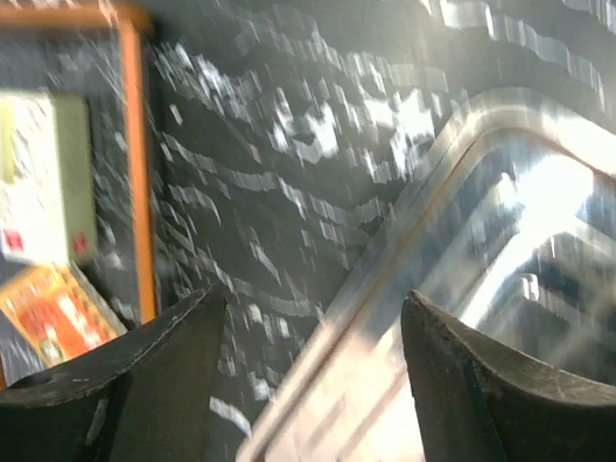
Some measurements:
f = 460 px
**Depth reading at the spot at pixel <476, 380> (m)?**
0.076

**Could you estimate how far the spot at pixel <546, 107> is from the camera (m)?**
0.243

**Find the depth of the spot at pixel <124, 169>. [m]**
0.326

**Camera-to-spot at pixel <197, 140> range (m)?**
0.305

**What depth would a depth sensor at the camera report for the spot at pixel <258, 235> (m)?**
0.311

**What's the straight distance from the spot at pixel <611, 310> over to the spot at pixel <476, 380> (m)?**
0.235

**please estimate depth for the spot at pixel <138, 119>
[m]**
0.283

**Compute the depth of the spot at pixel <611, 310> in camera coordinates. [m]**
0.258

